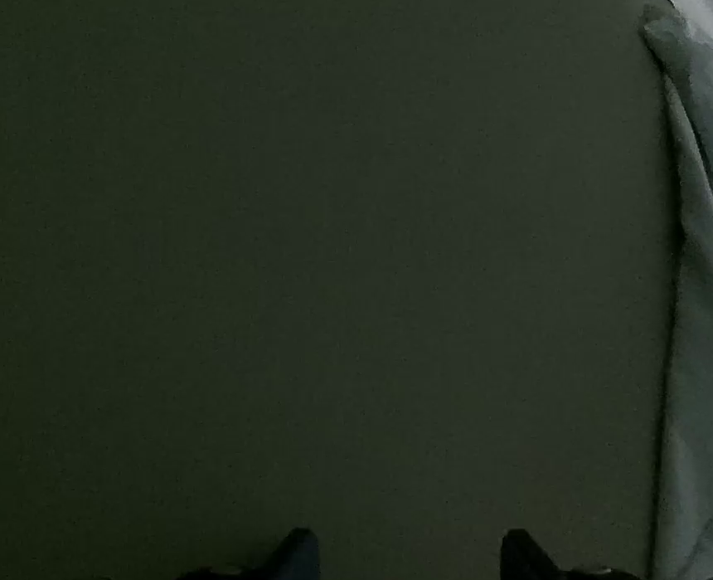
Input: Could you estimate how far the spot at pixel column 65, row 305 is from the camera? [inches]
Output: 6.4 in
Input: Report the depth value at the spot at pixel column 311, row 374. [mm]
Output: 192 mm
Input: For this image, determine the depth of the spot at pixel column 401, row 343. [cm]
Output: 21.3 cm
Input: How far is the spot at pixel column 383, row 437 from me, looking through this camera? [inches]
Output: 7.7 in
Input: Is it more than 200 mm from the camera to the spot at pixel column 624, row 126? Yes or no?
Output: Yes
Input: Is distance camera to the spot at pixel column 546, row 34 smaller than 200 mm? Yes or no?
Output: No
